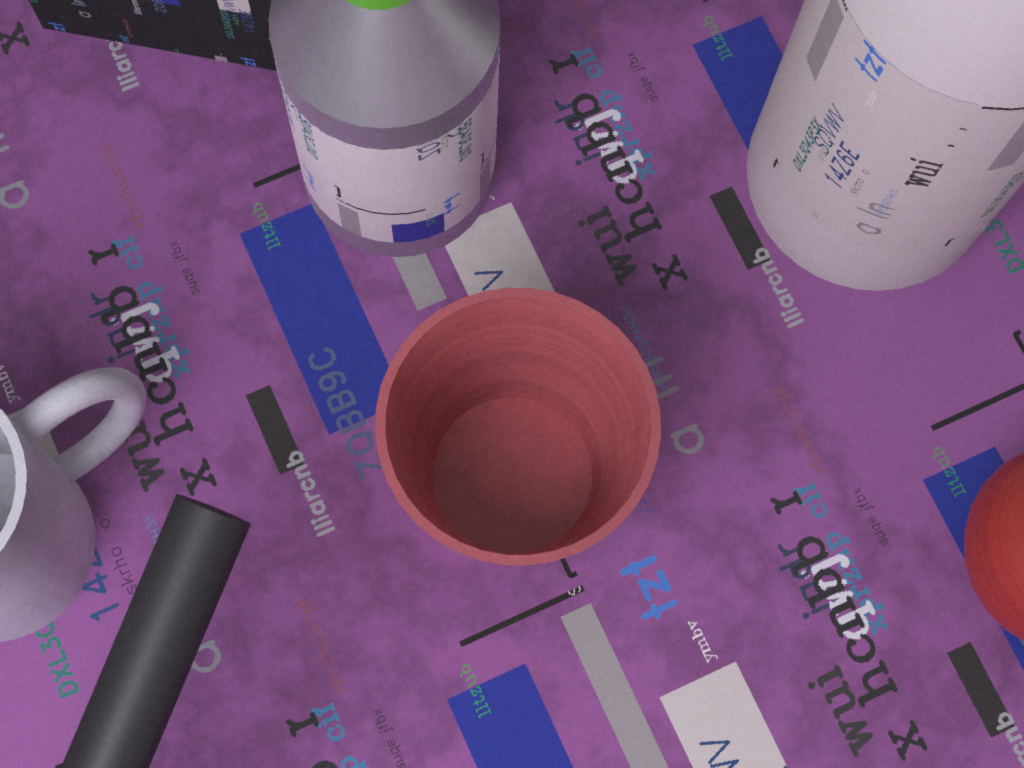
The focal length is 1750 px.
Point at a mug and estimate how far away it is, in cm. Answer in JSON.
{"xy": [53, 497], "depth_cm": 52.5}
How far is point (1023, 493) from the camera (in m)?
0.541
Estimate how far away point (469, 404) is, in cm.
59.1
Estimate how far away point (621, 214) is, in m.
0.618
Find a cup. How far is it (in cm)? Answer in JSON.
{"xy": [518, 426], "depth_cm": 59.3}
